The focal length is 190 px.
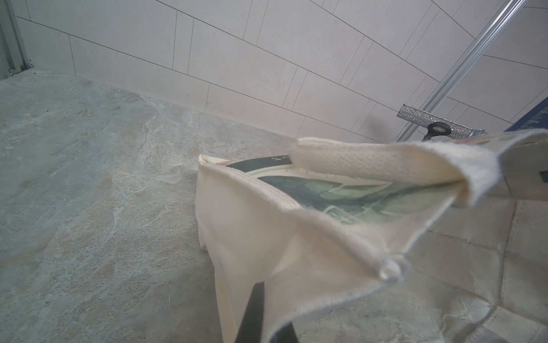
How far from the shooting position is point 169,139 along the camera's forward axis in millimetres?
396

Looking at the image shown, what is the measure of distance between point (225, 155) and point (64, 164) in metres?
0.25

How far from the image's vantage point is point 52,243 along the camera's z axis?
0.641 ft

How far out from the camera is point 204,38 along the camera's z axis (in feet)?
1.57

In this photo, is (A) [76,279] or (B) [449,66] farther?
(B) [449,66]

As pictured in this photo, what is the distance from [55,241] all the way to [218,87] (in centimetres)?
47.5

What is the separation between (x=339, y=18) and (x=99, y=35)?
0.59 metres

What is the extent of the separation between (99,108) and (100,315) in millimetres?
382

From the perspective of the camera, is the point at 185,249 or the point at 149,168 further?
the point at 149,168

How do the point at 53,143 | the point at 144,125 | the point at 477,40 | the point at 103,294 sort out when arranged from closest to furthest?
the point at 103,294 → the point at 53,143 → the point at 144,125 → the point at 477,40

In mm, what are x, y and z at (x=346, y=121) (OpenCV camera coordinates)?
(294, -203, 710)

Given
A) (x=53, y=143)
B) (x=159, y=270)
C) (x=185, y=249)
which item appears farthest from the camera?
(x=53, y=143)

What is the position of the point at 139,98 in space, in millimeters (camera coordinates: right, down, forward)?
(-318, -189, 472)

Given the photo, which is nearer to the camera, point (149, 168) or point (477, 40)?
point (149, 168)

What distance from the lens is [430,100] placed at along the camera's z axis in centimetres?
73.1

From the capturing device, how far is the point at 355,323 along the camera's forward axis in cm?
25.2

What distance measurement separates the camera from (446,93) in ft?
2.31

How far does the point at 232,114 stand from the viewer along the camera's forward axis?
0.60 metres

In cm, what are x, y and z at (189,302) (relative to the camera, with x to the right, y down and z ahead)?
(-8.1, 12.1, 20.0)

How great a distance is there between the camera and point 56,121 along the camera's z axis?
319 mm

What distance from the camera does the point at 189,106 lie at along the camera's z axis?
0.56m

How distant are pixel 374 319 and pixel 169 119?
1.722ft

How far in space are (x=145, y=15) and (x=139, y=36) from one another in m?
0.04
